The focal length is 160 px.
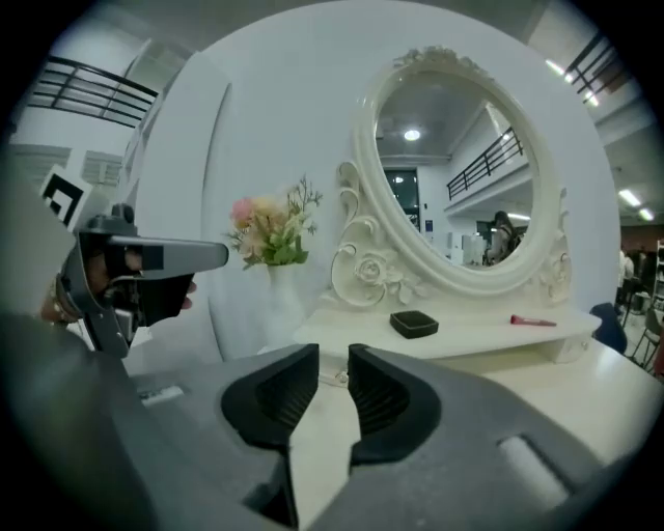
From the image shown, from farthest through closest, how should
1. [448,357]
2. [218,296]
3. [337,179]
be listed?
[218,296], [337,179], [448,357]

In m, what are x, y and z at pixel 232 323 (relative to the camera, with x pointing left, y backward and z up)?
(0.369, -0.499, -0.215)

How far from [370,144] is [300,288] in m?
0.38

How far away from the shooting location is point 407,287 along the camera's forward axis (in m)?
0.30

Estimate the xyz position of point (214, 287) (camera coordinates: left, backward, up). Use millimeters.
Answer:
(451, -507, -88)

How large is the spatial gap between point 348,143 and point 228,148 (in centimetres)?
44.9

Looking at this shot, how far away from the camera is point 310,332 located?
0.835 feet

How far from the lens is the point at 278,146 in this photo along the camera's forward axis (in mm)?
383

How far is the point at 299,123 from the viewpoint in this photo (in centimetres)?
35.9

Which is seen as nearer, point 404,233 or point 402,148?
point 404,233

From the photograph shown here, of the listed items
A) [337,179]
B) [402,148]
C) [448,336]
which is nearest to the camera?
[448,336]

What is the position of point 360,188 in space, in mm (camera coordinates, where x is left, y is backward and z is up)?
(-56, -302, 158)

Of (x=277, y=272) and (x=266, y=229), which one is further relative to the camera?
(x=277, y=272)

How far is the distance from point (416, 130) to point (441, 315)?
386.6 centimetres

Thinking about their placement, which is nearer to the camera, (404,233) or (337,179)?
(404,233)

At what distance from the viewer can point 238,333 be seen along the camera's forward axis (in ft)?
1.64

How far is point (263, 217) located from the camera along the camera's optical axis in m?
0.22

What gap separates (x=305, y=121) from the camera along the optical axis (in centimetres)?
35.4

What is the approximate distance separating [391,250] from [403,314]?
12.7 cm

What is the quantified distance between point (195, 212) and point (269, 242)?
49.4 cm

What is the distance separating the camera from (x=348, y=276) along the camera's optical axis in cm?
33.2

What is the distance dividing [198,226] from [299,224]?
52.4 centimetres

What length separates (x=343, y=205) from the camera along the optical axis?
0.35 m
